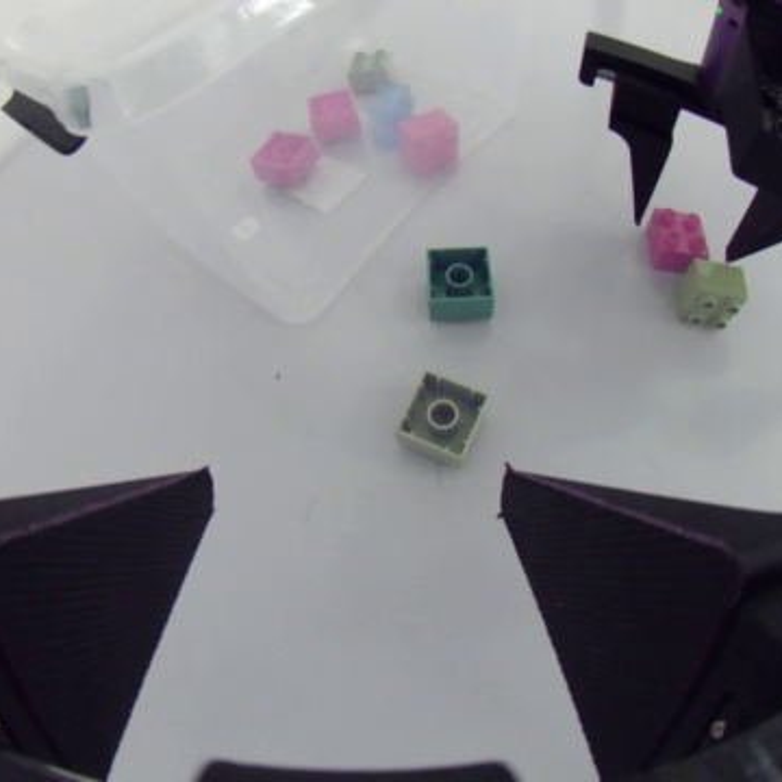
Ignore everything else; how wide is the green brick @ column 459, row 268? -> 1.3in
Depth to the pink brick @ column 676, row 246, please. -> 8.8in
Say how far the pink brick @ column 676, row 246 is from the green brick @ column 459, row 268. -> 4.9in
